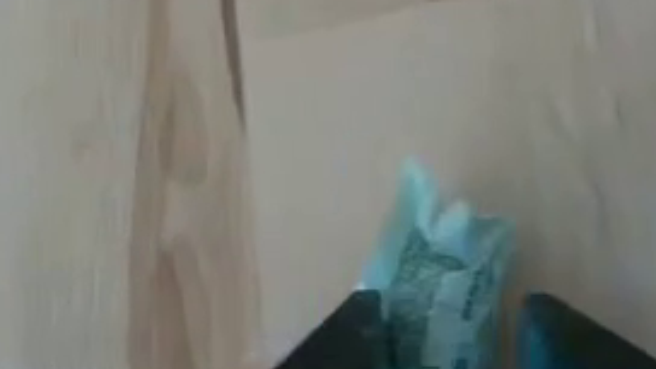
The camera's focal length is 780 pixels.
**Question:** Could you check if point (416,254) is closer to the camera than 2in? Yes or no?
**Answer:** no

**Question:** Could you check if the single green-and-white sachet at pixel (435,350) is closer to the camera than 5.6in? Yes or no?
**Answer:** yes

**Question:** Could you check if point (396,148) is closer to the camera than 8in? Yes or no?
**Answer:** yes

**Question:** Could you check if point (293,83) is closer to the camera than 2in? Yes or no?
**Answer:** no

